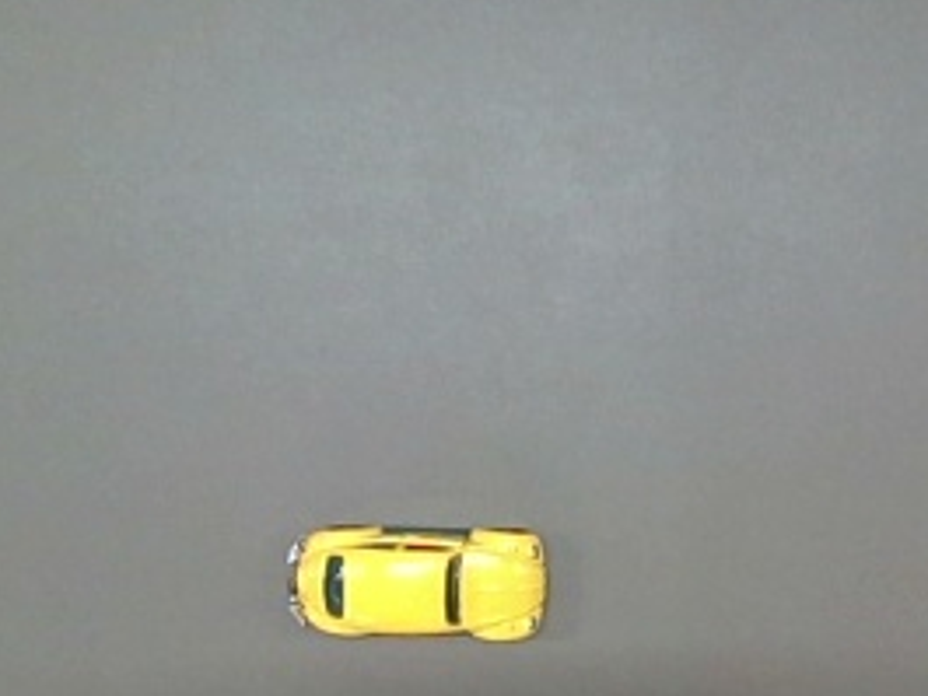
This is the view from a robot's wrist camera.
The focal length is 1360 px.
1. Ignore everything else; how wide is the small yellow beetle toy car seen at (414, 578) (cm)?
Approximately 4.7 centimetres.
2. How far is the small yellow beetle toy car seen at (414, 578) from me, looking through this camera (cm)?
The small yellow beetle toy car seen at (414, 578) sits about 56.7 centimetres away.
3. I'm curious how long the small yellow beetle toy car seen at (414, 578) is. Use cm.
Around 10.8 centimetres long.
